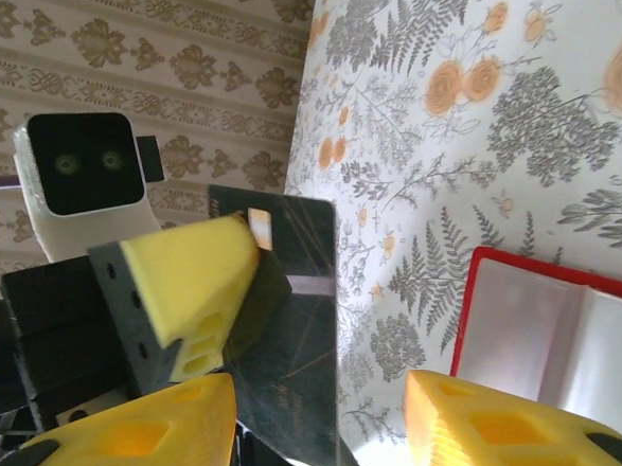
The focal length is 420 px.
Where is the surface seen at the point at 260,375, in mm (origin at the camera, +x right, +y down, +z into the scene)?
(-16, 45, 131)

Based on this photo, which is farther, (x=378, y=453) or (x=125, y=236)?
(x=378, y=453)

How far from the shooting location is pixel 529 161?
0.758 ft

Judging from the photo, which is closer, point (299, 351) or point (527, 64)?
point (299, 351)

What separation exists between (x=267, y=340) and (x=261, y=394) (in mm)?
22

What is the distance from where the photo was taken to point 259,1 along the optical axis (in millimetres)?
666

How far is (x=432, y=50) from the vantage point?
327 mm

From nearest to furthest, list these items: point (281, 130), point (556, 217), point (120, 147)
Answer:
point (120, 147) → point (556, 217) → point (281, 130)

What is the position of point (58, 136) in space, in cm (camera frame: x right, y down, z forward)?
(-10.0, -3.9, 16.4)

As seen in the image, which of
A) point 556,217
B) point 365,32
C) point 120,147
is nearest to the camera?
point 120,147

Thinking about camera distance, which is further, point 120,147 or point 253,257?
point 120,147

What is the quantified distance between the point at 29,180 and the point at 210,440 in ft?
0.472

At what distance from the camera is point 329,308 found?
0.103m

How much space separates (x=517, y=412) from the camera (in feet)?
0.229

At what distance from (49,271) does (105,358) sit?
0.038 metres

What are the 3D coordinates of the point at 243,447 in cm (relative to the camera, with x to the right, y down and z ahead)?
(-7.0, 22.1, 42.4)

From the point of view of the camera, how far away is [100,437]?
66 mm

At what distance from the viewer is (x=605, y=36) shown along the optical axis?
197 mm

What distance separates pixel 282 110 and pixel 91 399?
0.621 metres

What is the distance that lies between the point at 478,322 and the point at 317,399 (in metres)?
0.161

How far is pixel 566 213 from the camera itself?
20.6 cm

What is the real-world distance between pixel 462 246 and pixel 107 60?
586 millimetres

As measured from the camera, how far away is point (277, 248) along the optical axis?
0.112 meters
